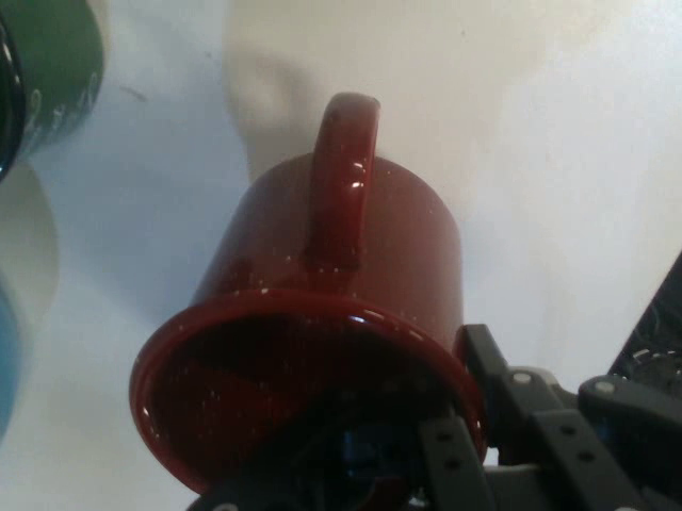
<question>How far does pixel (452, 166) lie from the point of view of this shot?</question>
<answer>approximately 0.251 m</answer>
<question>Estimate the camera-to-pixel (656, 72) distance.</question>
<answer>approximately 0.233 m</answer>
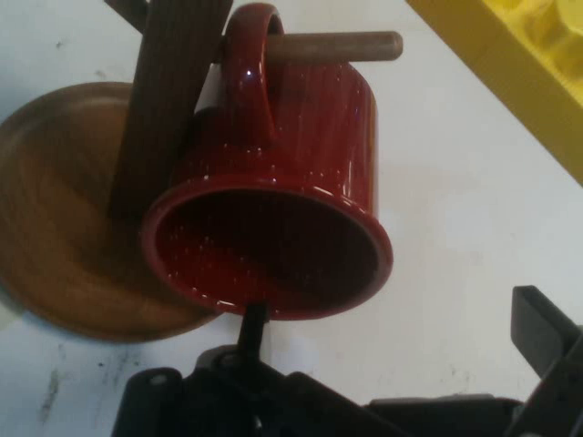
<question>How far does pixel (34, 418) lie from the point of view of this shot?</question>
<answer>approximately 0.225 m</answer>
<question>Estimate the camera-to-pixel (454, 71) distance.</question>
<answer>approximately 0.459 m</answer>
